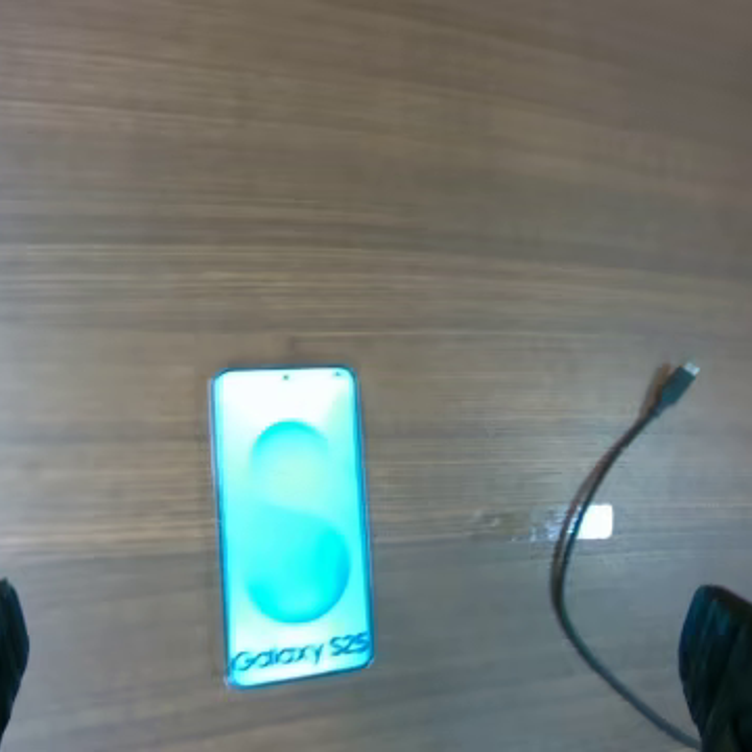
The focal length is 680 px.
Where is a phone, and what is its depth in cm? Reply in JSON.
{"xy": [289, 462], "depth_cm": 32.1}
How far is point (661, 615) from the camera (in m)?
0.388
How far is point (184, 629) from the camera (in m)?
0.304
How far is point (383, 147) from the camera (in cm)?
36.7
